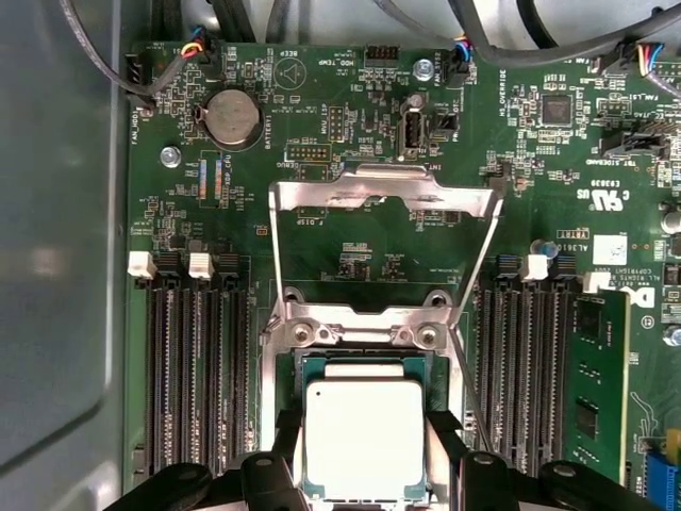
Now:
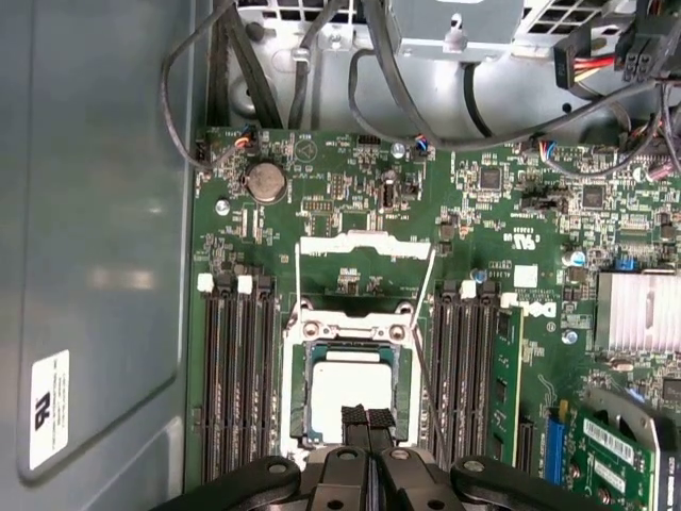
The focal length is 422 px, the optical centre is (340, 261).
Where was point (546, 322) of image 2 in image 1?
[641, 314]
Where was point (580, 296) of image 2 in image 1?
out of view
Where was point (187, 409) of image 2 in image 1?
[125, 451]
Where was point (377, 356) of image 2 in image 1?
[400, 368]
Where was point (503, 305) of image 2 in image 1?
[589, 289]
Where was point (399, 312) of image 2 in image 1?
[430, 304]
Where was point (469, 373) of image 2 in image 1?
[533, 391]
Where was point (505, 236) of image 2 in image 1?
[580, 193]
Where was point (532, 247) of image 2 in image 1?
[618, 208]
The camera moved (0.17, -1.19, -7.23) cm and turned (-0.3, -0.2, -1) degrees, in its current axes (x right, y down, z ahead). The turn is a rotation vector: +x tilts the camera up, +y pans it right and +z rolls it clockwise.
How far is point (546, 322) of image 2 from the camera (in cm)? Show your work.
In image 1: (641, 314)
Lens distortion: small
With the camera's turn undone = (641, 314) rotated by (0.3, 0.2, 1) degrees = (642, 317)
Disparity in x = 642 - 546 = 96 px
Pixels from centre = 642 - 340 = 302 px
Depth = (focal length * move right - pixels from centre * move ahead) / disparity = (422 * 0.17 - 302 * (-7.23)) / 96 = (71.74 - (-2183.46)) / 96 = 2255.2 / 96 = 23.5 cm
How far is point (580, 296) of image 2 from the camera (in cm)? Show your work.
In image 1: out of view, so can't triangulate
Depth by eye ≈ 23.2 cm
